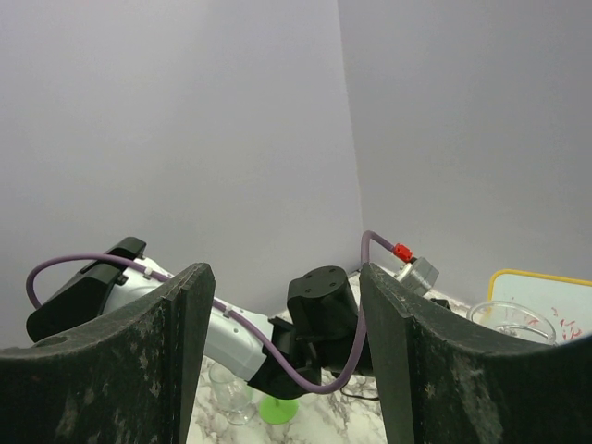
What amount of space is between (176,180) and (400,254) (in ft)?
1.84

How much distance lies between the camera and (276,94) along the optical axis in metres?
0.85

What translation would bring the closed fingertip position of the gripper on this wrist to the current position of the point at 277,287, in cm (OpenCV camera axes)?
(-5.4, 15.1, 84.3)

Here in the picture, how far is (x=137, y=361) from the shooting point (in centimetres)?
8.1

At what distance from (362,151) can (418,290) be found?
2.390 ft

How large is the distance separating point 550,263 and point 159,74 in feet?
2.73

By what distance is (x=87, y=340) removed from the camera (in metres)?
0.07

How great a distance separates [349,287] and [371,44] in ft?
2.21

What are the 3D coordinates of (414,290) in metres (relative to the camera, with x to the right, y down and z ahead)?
(0.104, 0.060, 0.326)

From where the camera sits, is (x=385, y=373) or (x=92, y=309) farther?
(x=92, y=309)

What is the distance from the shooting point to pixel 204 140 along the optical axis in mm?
786

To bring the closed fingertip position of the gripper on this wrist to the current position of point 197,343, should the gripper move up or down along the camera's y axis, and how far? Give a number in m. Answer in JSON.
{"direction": "down", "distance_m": 0.022}

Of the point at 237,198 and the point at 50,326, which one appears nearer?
the point at 50,326

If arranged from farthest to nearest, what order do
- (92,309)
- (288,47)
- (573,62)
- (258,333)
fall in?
(288,47) > (573,62) > (258,333) > (92,309)

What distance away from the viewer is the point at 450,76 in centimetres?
70.0

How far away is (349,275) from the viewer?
1139mm

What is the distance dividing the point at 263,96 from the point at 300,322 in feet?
1.98

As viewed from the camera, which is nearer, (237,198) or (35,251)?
(35,251)

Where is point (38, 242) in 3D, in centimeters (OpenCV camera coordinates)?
(-48.4, 3.4, 66.6)

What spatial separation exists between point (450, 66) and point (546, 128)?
0.21 meters

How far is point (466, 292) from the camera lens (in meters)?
0.87

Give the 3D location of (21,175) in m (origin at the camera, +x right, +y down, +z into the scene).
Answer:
(-0.486, -0.087, 0.627)

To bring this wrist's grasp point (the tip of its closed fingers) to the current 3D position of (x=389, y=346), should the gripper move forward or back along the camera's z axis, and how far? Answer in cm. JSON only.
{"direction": "back", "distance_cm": 5.0}

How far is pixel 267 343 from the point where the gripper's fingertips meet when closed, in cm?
26.8

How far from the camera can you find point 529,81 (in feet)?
1.93

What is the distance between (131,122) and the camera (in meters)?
0.70

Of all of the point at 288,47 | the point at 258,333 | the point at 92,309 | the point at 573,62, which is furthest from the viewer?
the point at 288,47
